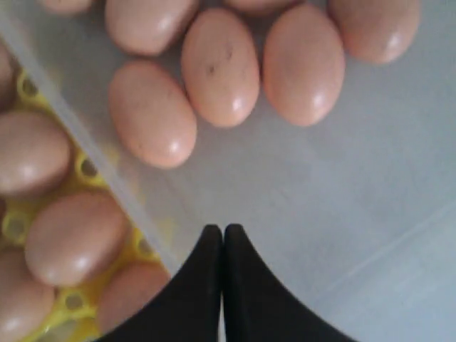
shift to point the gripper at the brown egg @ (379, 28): Right: 0.076 m, up: 0.070 m.
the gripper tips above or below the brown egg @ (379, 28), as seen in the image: Below.
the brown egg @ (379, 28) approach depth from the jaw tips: 0.081 m.
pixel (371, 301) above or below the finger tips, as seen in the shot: Below.
